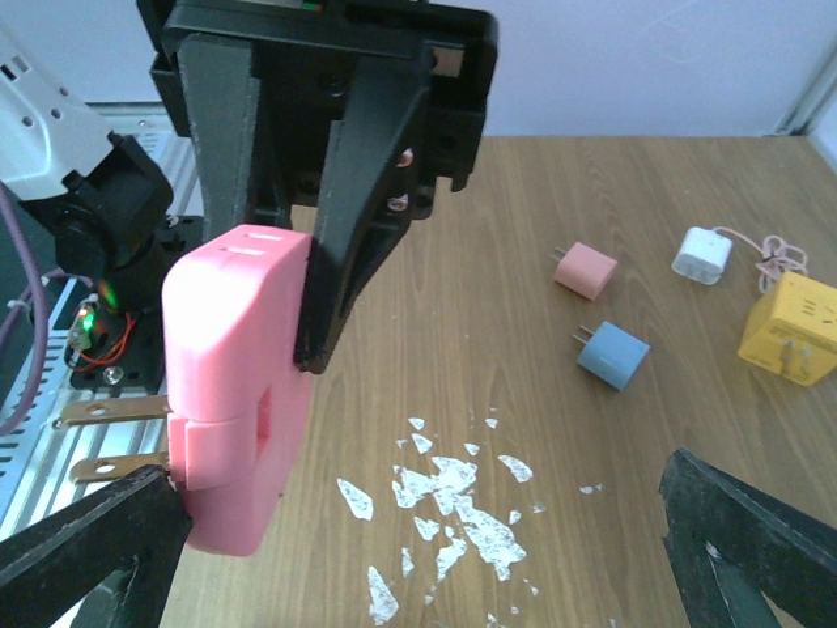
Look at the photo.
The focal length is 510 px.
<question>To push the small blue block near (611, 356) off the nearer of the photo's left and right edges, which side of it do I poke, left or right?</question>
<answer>left</answer>
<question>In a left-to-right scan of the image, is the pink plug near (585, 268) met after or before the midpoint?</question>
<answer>after</answer>
